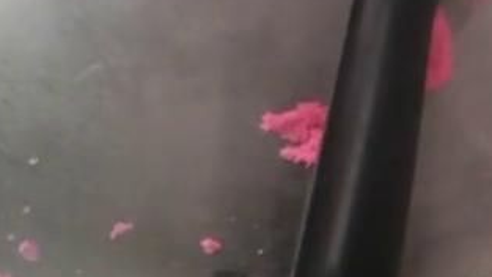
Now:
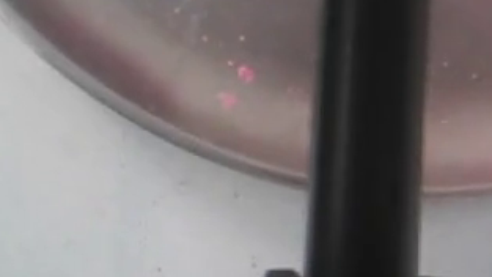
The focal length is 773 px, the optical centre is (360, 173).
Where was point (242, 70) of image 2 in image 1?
[25, 245]
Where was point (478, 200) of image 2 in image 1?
out of view
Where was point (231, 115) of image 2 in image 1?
out of view
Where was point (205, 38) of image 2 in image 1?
out of view
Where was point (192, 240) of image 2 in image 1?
out of view
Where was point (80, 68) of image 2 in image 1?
out of view
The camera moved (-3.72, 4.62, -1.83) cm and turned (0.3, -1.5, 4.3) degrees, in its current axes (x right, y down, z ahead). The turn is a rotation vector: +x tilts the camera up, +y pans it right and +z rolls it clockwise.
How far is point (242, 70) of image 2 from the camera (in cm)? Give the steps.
Match in image 1: (25, 245)
Lens distortion: small
Corrected for the turn = (25, 245) rotated by (-0.3, 1.5, -4.3) degrees = (55, 272)
Parallax in y = 272 - 70 = 202 px
Pixels from centre = 272 - 173 = 99 px
Depth = (focal length * move down - pixels from centre * move ahead) / parallax = (773 * 4.62 - 99 * (-1.83)) / 202 = (3571.26 - (-181.17)) / 202 = 3752.43 / 202 = 18.6 cm
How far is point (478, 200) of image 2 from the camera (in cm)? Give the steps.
Match in image 1: out of view, so can't triangulate
Depth: about 19.0 cm
